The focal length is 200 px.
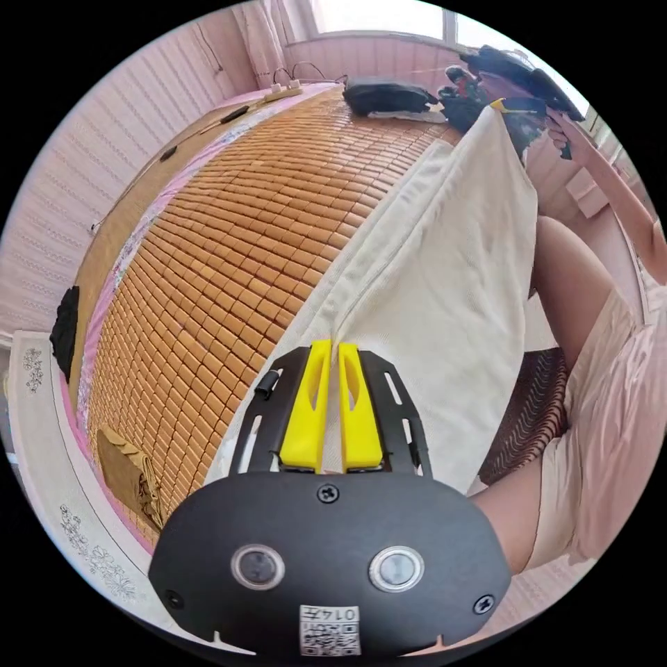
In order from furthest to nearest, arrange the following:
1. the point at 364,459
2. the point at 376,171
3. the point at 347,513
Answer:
the point at 376,171
the point at 364,459
the point at 347,513

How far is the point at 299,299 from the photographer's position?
0.846ft

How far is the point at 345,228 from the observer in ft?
0.889

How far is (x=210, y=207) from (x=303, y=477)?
19.74 inches

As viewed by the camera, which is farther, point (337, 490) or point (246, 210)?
point (246, 210)

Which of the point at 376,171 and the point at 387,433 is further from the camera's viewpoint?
the point at 376,171

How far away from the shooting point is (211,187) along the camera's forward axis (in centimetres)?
33.2

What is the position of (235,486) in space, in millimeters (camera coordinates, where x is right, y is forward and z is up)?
(-30, 44, -44)

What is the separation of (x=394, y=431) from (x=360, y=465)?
1.8cm

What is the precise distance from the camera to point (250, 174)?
1.050ft

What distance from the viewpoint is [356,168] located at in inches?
11.44

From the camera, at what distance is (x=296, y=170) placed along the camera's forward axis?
0.306 metres

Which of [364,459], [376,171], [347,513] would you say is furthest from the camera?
[376,171]

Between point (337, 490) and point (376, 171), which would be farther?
point (376, 171)

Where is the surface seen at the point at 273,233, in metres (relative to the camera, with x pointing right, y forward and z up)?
(-0.103, 0.281, 0.173)

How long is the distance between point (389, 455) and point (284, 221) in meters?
0.339

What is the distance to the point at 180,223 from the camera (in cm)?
32.5

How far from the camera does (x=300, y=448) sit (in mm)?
64

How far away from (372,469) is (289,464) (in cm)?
2.9

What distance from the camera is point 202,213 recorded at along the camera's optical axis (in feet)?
1.045

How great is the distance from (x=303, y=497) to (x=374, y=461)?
0.028 m

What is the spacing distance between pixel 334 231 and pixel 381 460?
0.971 feet

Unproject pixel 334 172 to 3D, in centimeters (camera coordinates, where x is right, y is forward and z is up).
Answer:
(-0.5, 29.2, 31.7)
